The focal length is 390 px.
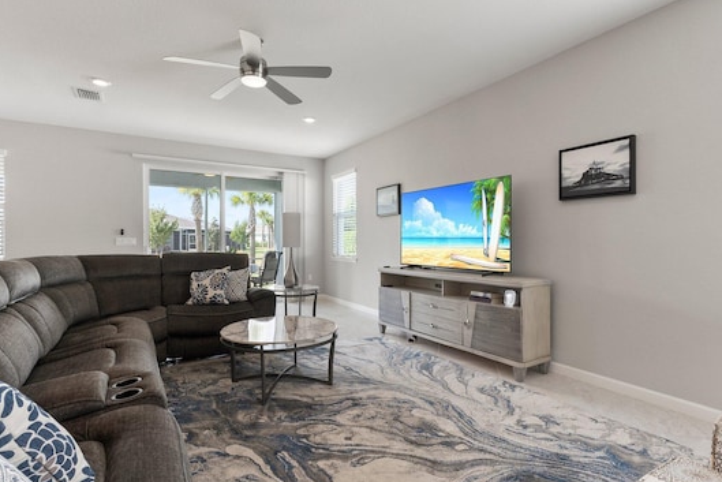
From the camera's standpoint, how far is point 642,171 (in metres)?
2.64

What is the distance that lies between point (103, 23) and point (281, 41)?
3.99 feet

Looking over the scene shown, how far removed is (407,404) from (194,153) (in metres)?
5.17

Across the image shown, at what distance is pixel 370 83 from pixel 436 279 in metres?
2.00

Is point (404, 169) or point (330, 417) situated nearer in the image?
point (330, 417)

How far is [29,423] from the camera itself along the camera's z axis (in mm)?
884

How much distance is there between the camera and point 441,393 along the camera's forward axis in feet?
8.91

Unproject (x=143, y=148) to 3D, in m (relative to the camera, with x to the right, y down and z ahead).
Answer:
(-3.18, -1.35, 5.73)

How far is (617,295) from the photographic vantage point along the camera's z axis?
280 centimetres

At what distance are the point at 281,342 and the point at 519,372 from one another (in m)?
1.81

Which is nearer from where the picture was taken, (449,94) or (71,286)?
(71,286)

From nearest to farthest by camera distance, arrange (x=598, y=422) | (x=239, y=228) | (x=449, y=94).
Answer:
(x=598, y=422)
(x=449, y=94)
(x=239, y=228)

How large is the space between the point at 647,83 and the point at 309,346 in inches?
112

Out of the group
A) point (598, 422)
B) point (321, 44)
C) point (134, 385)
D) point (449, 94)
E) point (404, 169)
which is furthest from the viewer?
point (404, 169)

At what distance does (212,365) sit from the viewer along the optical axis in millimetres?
3306

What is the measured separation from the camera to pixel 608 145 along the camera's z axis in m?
2.81

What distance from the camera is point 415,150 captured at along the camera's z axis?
480cm

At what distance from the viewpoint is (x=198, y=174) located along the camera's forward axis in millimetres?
6227

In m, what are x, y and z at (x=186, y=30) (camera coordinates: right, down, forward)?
(-1.25, -1.50, 2.81)

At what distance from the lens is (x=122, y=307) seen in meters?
3.37

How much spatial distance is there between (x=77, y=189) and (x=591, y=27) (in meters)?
6.09

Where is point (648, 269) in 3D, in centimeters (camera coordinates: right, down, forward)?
(193, 19, 262)

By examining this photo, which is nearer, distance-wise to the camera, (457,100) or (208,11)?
(208,11)
